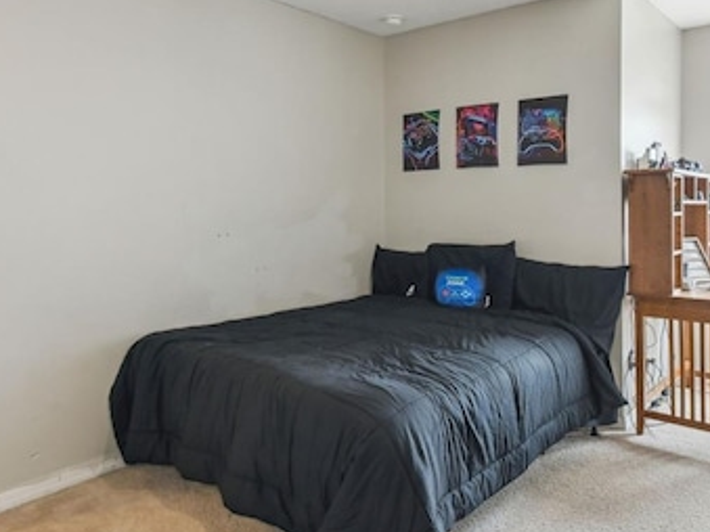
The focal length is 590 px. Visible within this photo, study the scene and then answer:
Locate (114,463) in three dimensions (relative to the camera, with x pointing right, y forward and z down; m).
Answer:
(-1.17, 2.89, 0.95)

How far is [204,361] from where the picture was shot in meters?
2.59

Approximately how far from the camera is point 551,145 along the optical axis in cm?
359

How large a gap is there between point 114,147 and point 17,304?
844mm

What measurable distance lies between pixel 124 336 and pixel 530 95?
2736 millimetres

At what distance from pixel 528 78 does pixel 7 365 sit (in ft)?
10.6

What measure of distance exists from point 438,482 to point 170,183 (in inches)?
78.1

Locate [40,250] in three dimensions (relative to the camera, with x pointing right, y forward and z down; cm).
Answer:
(-139, 258, -7)

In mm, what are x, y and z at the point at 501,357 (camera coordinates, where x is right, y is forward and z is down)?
(640, 2650, 395)

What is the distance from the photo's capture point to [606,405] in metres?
3.18

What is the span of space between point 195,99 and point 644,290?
2682 millimetres

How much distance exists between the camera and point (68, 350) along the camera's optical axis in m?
2.70

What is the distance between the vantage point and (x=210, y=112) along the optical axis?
10.6 feet

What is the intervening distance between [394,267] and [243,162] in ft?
4.40

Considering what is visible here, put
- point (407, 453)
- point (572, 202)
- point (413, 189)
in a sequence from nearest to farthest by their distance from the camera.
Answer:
point (407, 453)
point (572, 202)
point (413, 189)

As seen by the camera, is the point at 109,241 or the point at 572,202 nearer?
the point at 109,241

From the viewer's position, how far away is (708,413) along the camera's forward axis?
11.8ft

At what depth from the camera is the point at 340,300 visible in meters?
4.13

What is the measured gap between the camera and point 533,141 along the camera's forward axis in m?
3.66

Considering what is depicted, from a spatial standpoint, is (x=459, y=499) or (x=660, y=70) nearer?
(x=459, y=499)

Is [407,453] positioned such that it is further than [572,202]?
No

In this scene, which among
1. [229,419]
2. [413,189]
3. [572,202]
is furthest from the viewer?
[413,189]

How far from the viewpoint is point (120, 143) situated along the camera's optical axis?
284 cm
